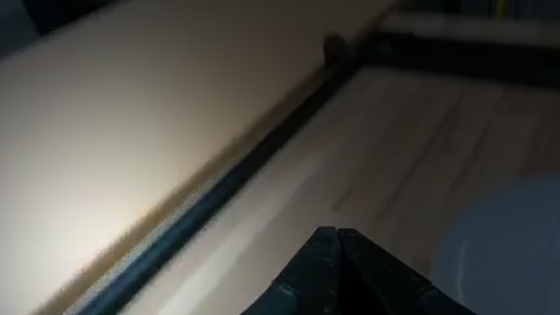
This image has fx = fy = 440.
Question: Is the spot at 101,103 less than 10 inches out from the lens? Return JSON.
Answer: {"answer": false}

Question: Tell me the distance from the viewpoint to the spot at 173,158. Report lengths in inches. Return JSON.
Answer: {"answer_in": 20.2}

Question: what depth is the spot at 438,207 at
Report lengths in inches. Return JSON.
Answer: {"answer_in": 14.8}

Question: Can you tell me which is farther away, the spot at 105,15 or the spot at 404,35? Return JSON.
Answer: {"answer": "spot at 105,15"}

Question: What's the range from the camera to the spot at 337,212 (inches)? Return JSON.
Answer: {"answer_in": 15.4}

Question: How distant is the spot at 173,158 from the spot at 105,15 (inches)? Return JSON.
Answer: {"answer_in": 27.1}

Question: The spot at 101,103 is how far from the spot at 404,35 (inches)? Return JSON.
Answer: {"answer_in": 17.7}

